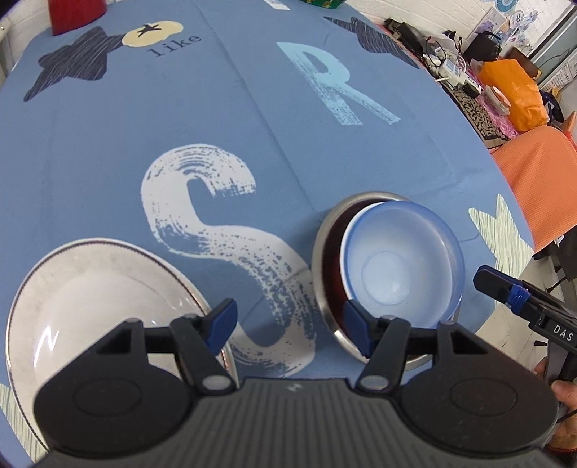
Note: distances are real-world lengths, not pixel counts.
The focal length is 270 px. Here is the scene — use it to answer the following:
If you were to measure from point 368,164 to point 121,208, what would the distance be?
0.26m

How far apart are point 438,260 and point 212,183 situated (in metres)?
0.20

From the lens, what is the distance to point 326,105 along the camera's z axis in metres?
0.31

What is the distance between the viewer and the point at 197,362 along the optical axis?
0.07 m

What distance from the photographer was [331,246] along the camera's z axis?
0.18 meters

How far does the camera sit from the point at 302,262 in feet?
0.73

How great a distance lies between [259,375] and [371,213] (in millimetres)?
144

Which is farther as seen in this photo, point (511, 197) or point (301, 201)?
point (511, 197)

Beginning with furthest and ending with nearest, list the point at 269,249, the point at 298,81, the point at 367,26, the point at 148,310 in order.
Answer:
the point at 367,26 → the point at 298,81 → the point at 269,249 → the point at 148,310

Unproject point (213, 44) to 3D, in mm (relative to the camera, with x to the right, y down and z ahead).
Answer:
(-123, -285, 303)

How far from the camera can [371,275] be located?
0.19 metres

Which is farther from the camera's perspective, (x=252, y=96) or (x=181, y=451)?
(x=252, y=96)

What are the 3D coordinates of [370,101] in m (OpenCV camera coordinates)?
(0.106, -0.199, 0.343)

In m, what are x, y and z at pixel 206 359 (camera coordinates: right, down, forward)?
(-0.026, 0.034, 0.068)

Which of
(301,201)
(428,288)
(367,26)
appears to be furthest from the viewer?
(367,26)

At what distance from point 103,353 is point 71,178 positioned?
0.697ft

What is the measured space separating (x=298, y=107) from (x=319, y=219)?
14.7 centimetres

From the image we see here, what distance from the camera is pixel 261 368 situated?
0.601 ft

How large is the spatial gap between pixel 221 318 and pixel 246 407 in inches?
2.62

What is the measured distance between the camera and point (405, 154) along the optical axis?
1.044 feet

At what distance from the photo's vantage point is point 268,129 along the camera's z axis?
0.871 feet

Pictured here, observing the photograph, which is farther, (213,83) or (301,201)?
(213,83)

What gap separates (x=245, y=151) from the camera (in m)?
0.25
